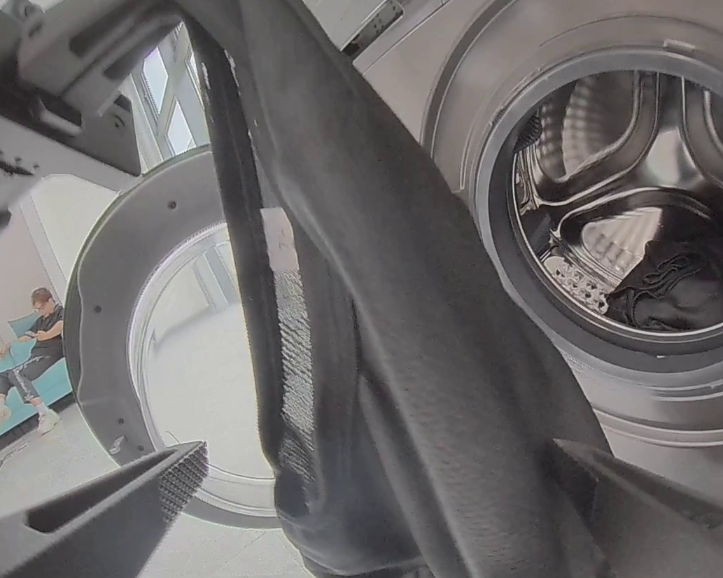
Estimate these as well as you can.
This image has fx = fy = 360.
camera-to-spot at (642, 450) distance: 12.8 inches.
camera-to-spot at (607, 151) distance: 18.2 inches.
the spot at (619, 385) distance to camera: 13.0 inches.
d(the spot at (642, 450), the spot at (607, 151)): 16.7 inches.
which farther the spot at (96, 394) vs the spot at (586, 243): The spot at (586, 243).
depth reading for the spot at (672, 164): 15.3 inches.
